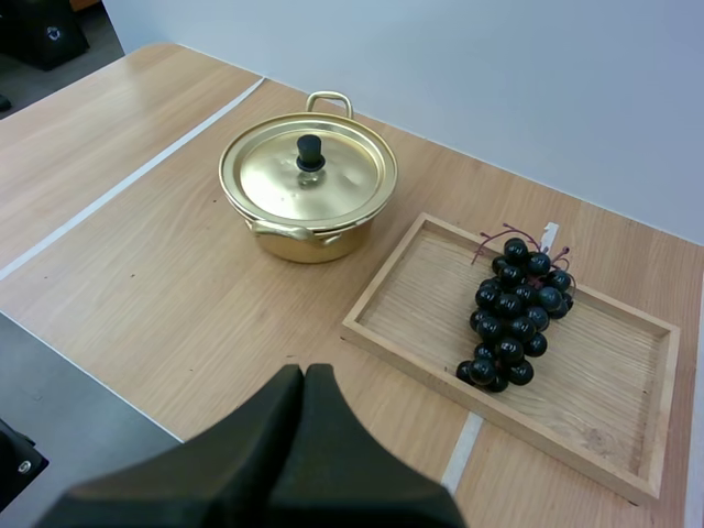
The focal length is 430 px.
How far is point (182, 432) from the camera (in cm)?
32.8
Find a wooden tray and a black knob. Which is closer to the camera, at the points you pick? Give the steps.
Wooden tray: pixel (595, 404), depth ≈ 34.9 cm
Black knob: pixel (309, 160), depth ≈ 39.4 cm
Comparison: 34.9 < 39.4
Closer to the camera: wooden tray
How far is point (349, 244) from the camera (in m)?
0.417
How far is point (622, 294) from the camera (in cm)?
42.7
